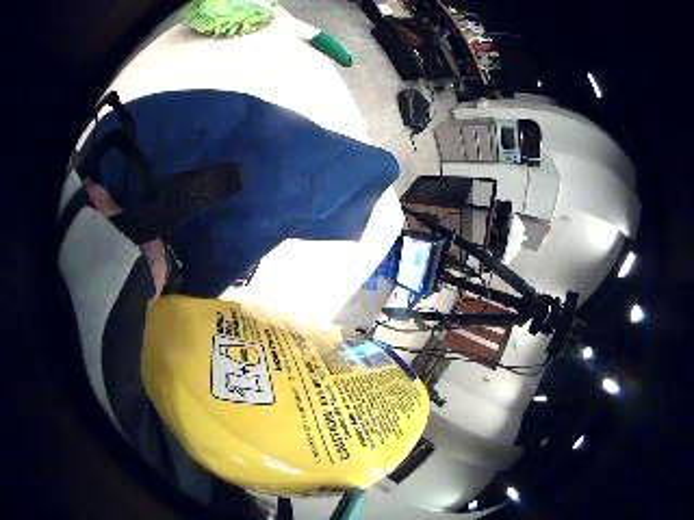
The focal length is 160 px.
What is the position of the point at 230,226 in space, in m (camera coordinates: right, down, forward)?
(-0.062, -0.012, 0.071)

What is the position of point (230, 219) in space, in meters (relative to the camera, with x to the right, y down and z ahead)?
(-0.061, -0.016, 0.070)

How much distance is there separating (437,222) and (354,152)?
0.312 metres

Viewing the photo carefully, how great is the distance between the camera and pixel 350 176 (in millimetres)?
107

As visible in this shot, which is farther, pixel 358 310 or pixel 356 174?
pixel 358 310

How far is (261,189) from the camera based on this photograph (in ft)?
0.238

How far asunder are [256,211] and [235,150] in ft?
0.113

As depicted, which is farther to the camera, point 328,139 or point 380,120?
point 380,120

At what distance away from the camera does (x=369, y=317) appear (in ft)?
1.237

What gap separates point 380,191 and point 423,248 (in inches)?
6.20

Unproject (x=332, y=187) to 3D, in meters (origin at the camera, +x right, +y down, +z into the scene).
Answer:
(-0.012, -0.039, 0.097)

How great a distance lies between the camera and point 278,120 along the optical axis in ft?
0.223

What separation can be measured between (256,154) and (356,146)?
0.075m

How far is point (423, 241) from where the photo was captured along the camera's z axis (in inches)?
12.25

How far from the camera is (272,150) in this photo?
0.230ft

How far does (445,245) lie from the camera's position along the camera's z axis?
301 mm

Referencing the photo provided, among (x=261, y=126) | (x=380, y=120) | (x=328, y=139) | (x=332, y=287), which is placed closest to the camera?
(x=261, y=126)

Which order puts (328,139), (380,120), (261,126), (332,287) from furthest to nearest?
(380,120) > (332,287) > (328,139) > (261,126)

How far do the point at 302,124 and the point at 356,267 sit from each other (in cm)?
24.1

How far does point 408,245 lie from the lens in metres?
0.343

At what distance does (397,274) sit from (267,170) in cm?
35.0

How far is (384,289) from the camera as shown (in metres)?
0.393

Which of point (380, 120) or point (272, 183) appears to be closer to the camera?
point (272, 183)
